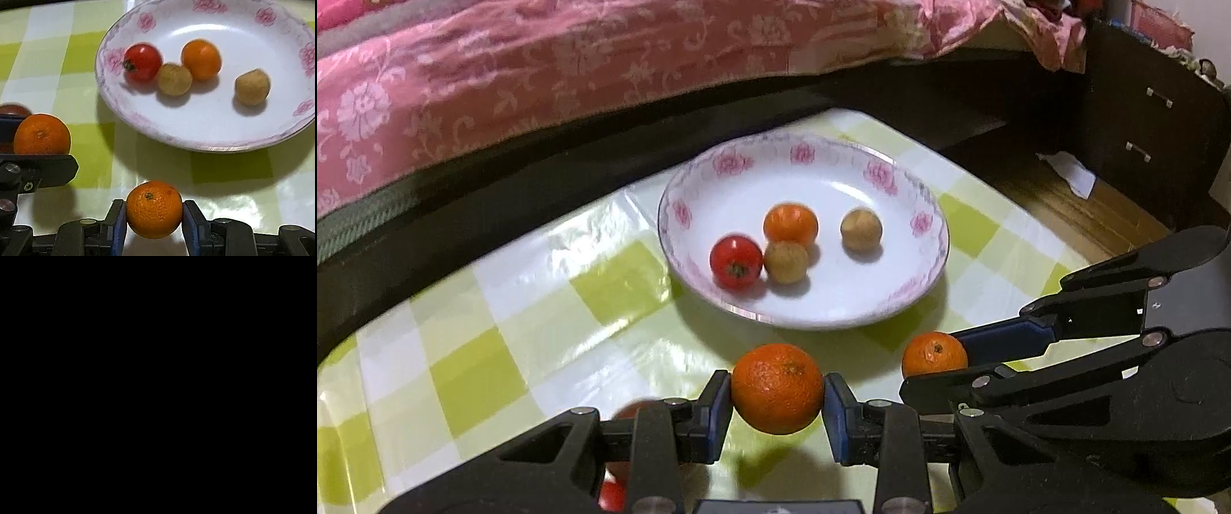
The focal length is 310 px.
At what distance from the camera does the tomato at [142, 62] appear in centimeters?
23.0
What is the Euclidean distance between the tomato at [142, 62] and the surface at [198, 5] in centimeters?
10.2
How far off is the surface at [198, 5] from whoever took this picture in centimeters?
28.4
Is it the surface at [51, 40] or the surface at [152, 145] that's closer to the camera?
surface at [152, 145]
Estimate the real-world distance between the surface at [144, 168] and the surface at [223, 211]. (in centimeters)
6.1
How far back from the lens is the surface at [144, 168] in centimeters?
21.4
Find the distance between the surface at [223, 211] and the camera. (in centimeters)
19.0
